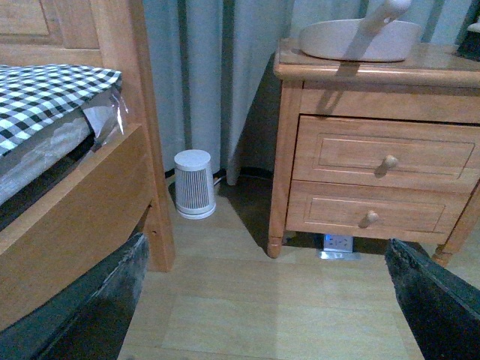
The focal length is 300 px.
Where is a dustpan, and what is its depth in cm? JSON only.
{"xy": [360, 37], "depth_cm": 51.7}
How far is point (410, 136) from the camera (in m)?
0.58
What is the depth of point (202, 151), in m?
0.97
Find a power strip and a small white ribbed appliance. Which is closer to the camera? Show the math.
Power strip: pixel (337, 244), depth: about 81.5 cm
Small white ribbed appliance: pixel (193, 184), depth: about 91.7 cm
Compare the depths: 81.5 < 91.7
Closer to the camera: power strip
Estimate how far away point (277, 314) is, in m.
0.68
